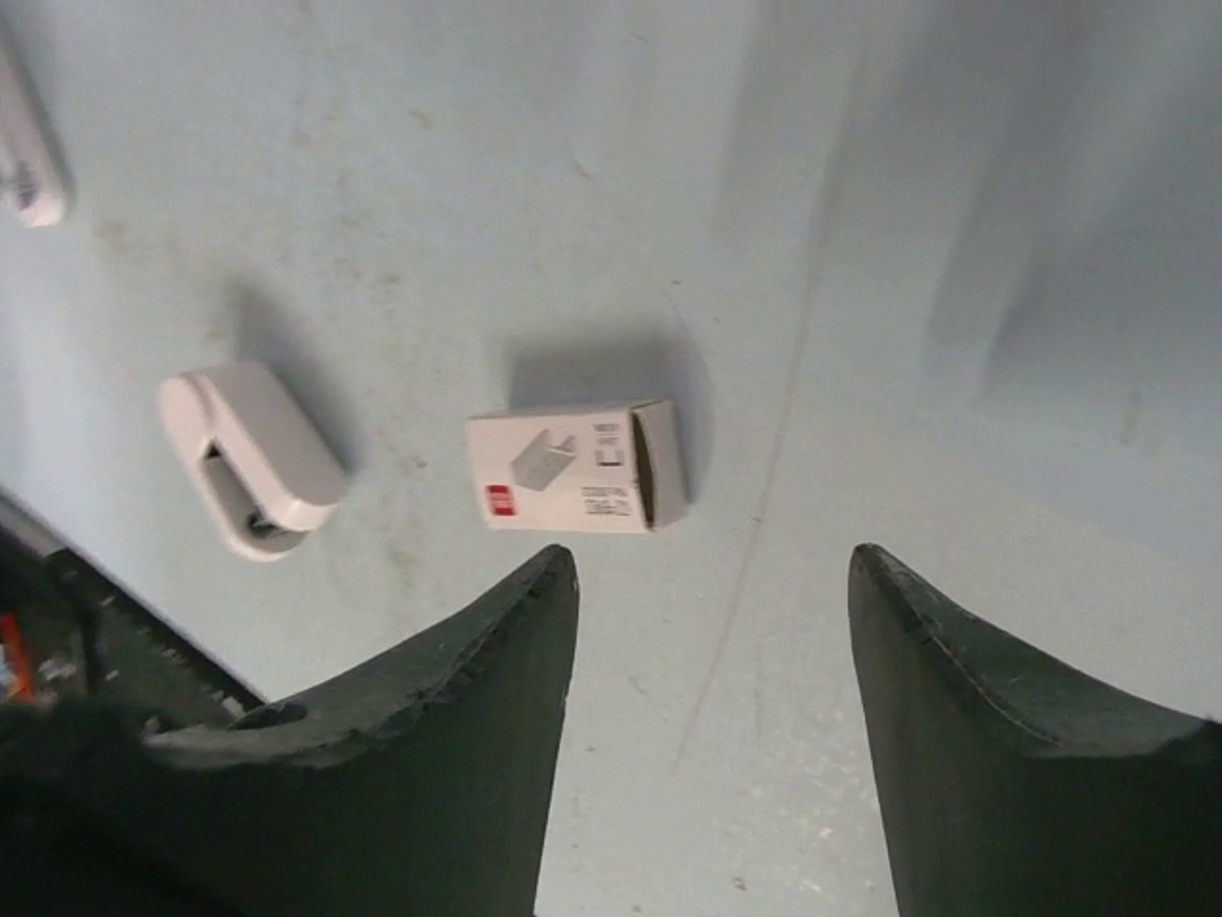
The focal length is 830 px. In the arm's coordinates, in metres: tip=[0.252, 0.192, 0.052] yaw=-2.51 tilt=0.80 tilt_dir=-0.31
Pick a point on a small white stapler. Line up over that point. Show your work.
Small white stapler: pixel (252, 453)
Going straight down, the gripper lands at: (817, 492)
Offset right in the image: about -0.177 m
Offset up in the image: about -0.007 m (as if seen from straight overhead; perspective puts the point's pixel above the landing spot)
Image right, in the arm's axes = (cos(yaw), sin(yaw)) = (cos(-2.51), sin(-2.51)) = (-0.807, -0.590)
Image up, in the arm's axes = (-sin(yaw), cos(yaw)) = (0.590, -0.807)
Move = offset right * image right + offset up * image up = -0.177 * (-0.807, -0.590) + (-0.007) * (0.590, -0.807) = (0.139, 0.110) m
Goal = tip + move = (0.252, 0.192) + (0.139, 0.110) = (0.391, 0.302) m
Distance to move = sqrt(0.139^2 + 0.110^2) = 0.177 m
Already lined up (within 0.02 m)? 0.177 >= 0.02, so no
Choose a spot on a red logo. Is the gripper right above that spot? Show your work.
Red logo: pixel (501, 501)
Going straight down, the gripper lands at: (817, 492)
Offset right in the image: about -0.082 m
Offset up in the image: about -0.011 m
Image right, in the arm's axes = (cos(yaw), sin(yaw)) = (cos(-2.51), sin(-2.51)) = (-0.807, -0.590)
Image up, in the arm's axes = (-sin(yaw), cos(yaw)) = (0.590, -0.807)
Move = offset right * image right + offset up * image up = -0.082 * (-0.807, -0.590) + (-0.011) * (0.590, -0.807) = (0.060, 0.057) m
Goal = tip + move = (0.252, 0.192) + (0.060, 0.057) = (0.312, 0.249) m
Distance to move = sqrt(0.060^2 + 0.057^2) = 0.083 m
Lined up (within 0.02 m)? 0.083 >= 0.02, so no
